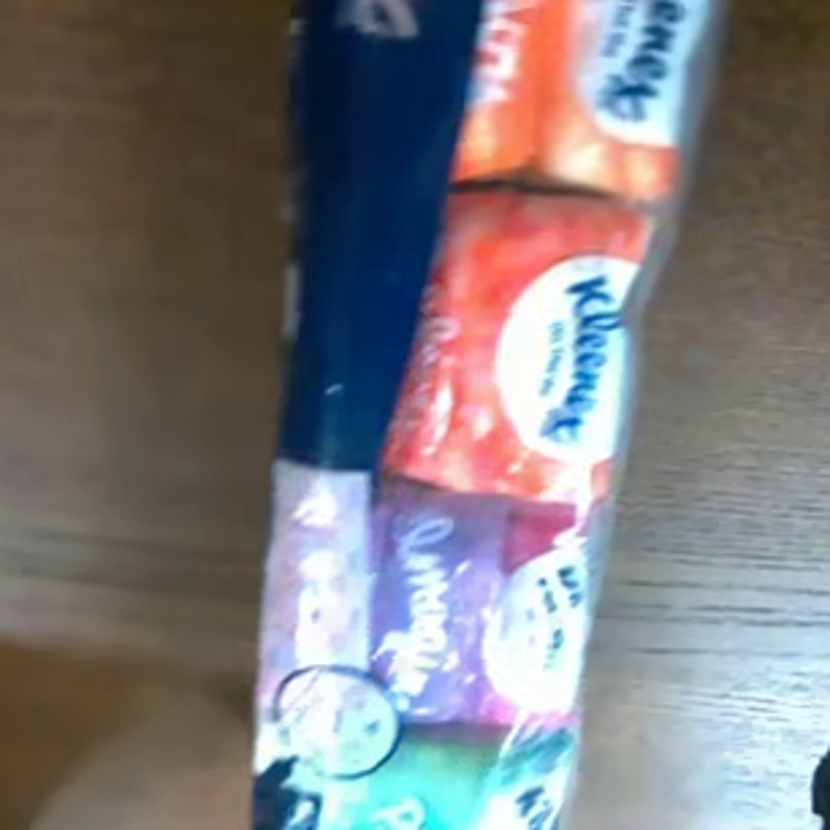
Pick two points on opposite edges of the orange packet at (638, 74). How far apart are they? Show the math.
Actual span: about 2.2 cm
Opposite edges: (556, 57), (689, 85)
Span in pixels = sqrt((689 - 556)^2 + (85 - 57)^2) = 136 px
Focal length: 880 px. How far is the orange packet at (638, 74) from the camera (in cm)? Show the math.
Distance from the camera = focal length * actual span / span in pixels = 880 * 2.2 / 136 = 14.2 cm
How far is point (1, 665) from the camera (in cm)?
24.4
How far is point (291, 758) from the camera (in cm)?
18.4
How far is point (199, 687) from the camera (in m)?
0.247
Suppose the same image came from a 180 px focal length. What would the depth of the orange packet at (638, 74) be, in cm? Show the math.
Distance from the camera = focal length * actual span / span in pixels = 180 * 2.2 / 136 = 2.9 cm
